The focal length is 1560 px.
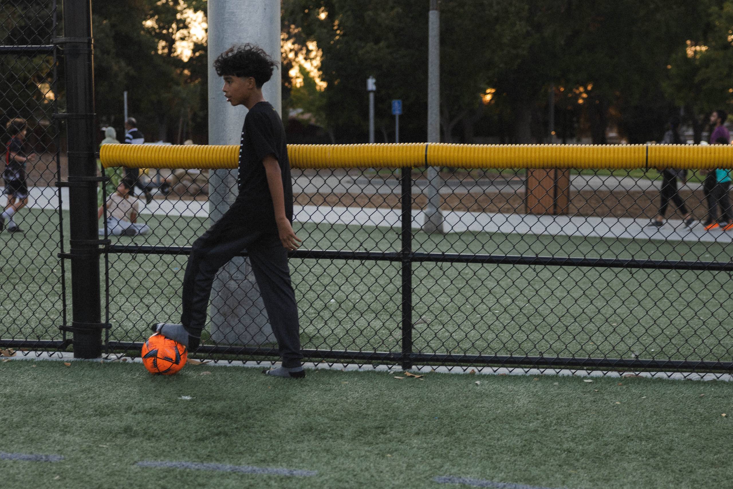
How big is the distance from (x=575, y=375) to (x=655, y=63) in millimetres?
58857

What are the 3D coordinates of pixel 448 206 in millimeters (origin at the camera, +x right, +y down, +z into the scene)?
(1773, -808, 33531)

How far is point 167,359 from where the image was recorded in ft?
29.8

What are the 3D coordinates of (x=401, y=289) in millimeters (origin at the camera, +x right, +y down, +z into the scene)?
(346, 446, 15367)

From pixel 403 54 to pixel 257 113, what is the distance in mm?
43545

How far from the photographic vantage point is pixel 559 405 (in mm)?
8422

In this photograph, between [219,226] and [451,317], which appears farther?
[451,317]

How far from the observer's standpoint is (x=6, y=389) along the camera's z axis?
8.66 m

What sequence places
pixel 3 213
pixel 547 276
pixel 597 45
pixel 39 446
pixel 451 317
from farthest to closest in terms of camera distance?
pixel 597 45 > pixel 3 213 > pixel 547 276 > pixel 451 317 > pixel 39 446

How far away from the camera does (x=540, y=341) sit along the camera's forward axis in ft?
37.5

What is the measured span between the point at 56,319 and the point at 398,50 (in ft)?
133

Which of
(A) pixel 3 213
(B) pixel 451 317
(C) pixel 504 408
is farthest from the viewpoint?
(A) pixel 3 213

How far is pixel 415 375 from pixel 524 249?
12136mm

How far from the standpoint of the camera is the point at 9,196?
22687 mm

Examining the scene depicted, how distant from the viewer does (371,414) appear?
8.05m

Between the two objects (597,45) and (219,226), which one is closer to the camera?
(219,226)

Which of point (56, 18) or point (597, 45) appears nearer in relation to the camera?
point (56, 18)

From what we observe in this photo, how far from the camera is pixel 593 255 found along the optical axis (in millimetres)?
20125

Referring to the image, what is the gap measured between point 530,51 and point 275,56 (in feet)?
171

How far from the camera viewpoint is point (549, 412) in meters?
8.20

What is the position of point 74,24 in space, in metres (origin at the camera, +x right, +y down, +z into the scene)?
(-1.73, -1.30, 9.23)

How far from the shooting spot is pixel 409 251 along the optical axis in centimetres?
929

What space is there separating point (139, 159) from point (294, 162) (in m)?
0.92
